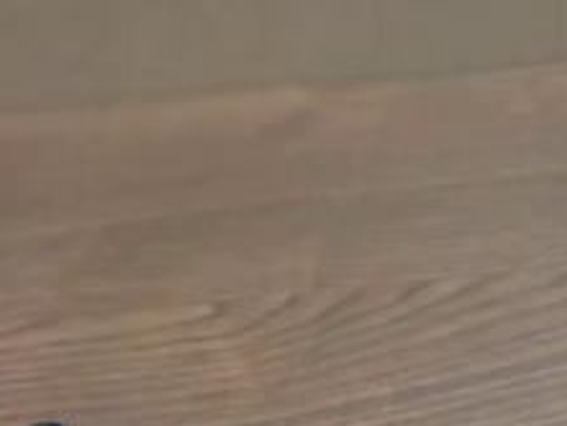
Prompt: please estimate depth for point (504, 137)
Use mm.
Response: 513 mm

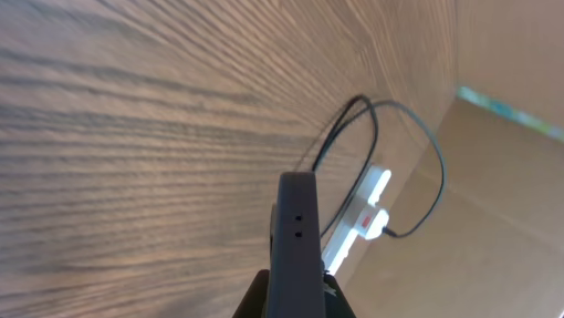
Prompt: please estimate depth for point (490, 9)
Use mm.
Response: 467 mm

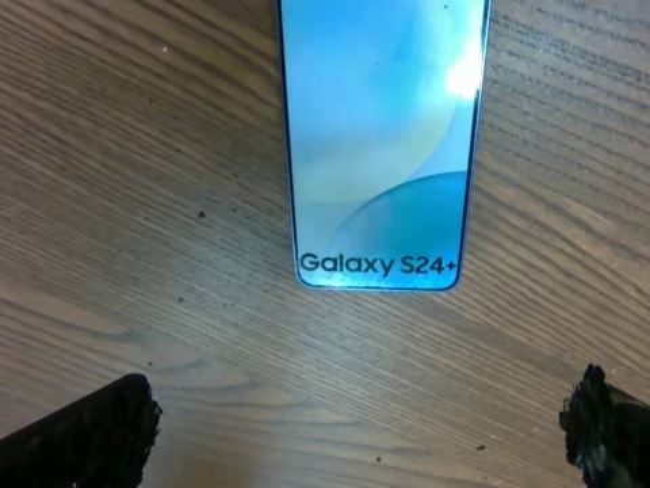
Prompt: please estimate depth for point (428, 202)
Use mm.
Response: 180 mm

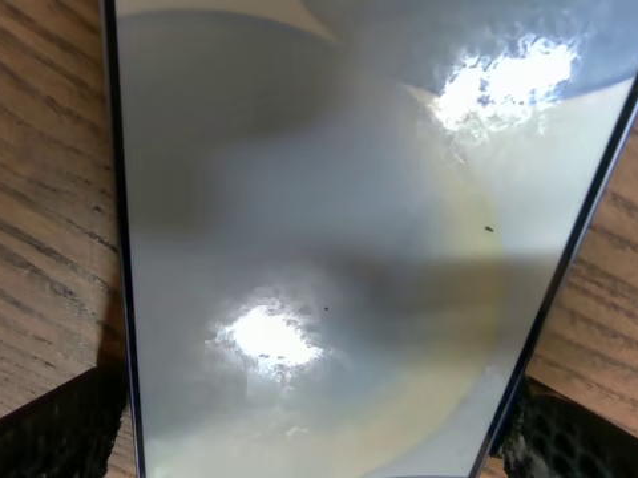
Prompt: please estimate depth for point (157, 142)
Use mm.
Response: 71 mm

